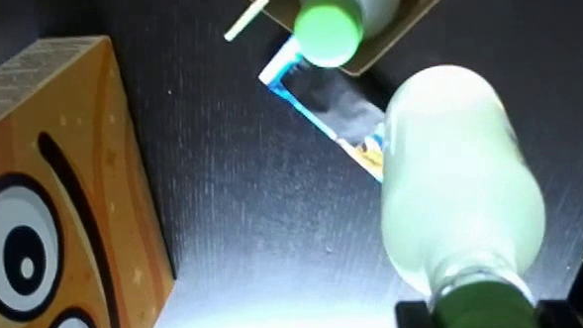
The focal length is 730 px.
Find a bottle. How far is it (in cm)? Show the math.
Position in the image: (462, 199)
Edge pixels: (383, 241), (542, 235)
Size in the image = √((542 - 383)² + (241 - 235)²) = 159 px
Real size ≈ 4.3 cm
Distance from the camera = focal length × real size / size in the image = 730 × 4.3 / 159 = 19.7 cm
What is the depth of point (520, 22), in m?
0.428
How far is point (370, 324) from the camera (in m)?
0.572
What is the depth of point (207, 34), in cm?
45.0
